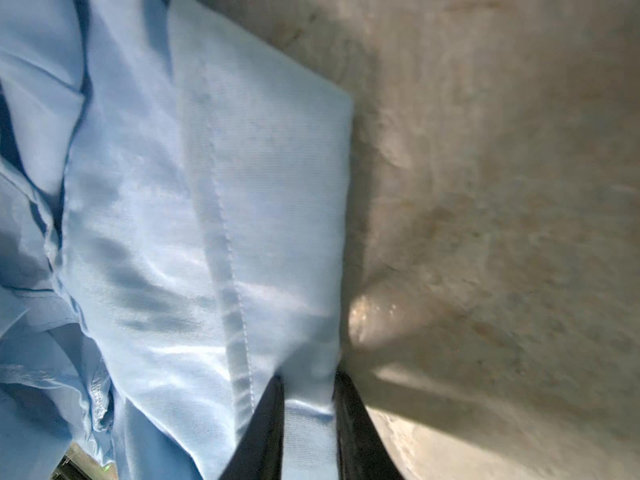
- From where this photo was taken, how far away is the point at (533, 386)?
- 70 millimetres
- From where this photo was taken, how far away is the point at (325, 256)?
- 75 millimetres
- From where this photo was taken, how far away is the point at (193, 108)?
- 61 millimetres
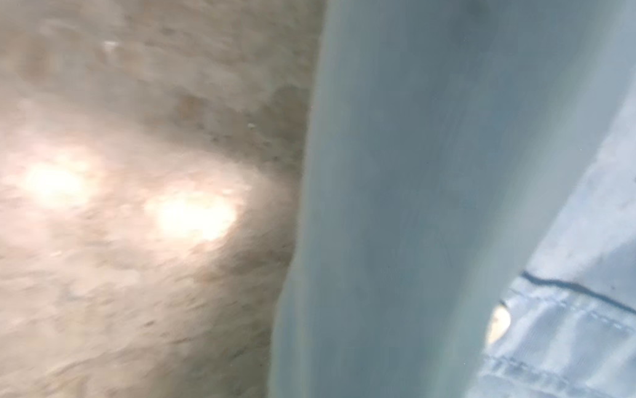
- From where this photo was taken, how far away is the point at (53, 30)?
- 89 millimetres
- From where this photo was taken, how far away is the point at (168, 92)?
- 100 millimetres
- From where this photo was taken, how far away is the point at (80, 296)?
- 125 millimetres
